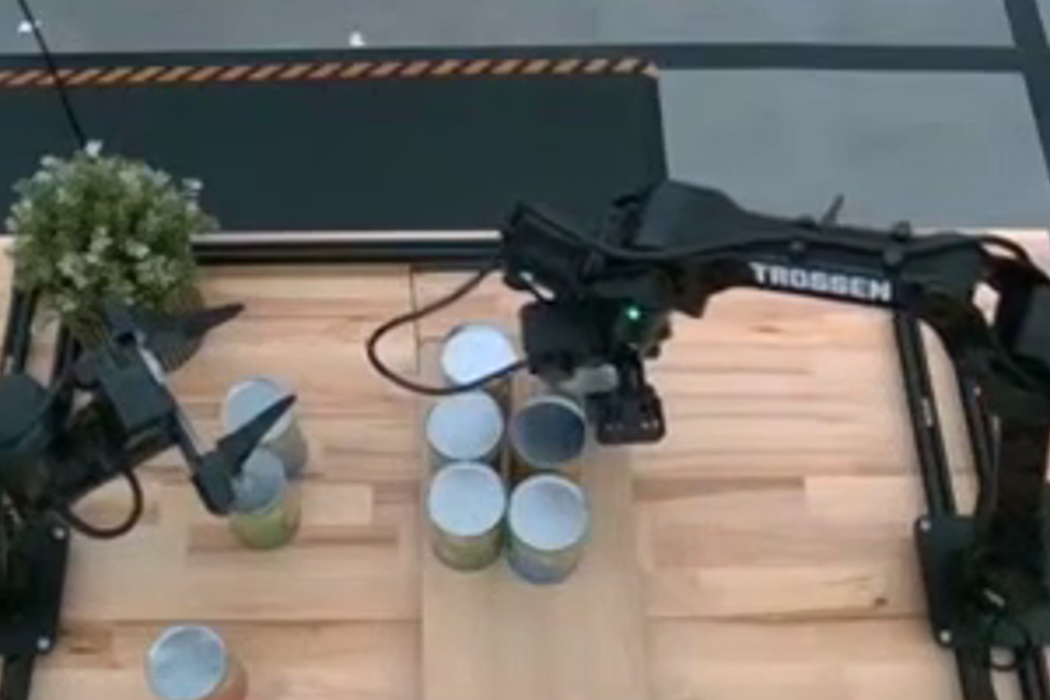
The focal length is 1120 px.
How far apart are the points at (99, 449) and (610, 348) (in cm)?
39.9
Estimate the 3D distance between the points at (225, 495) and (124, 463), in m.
0.082
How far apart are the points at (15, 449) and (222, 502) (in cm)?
14.5
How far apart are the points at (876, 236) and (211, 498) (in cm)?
49.1
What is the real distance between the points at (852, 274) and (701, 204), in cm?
11.3
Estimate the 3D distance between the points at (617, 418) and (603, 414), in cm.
1.2
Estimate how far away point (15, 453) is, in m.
0.737
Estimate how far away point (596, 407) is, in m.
0.911
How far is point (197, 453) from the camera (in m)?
0.823
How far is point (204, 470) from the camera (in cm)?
80.8
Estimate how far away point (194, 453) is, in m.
0.823
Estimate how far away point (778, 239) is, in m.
0.737
